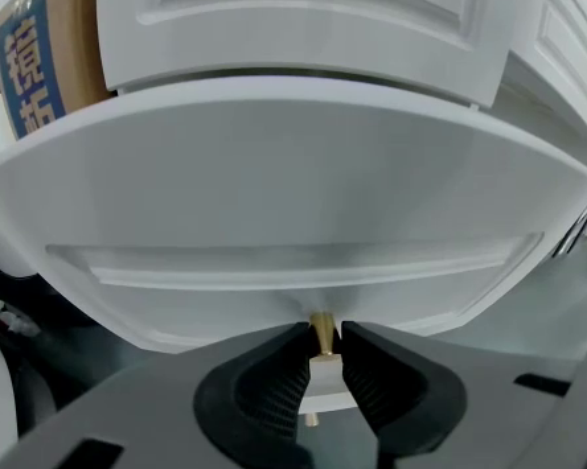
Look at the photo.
[request] Tell me the distance from the viewpoint to point column 446, row 316.
[reply] I'd say 11.9 cm.
[request] Estimate the distance between the camera and point column 407, row 258.
[reply] Approximately 9.1 cm.
[request] Give me the range from the camera to point column 418, row 243.
[reply] About 8.6 cm from the camera.
[request] what is distance of point column 298, row 172 to the camera
[reply] 6.6 cm or so.
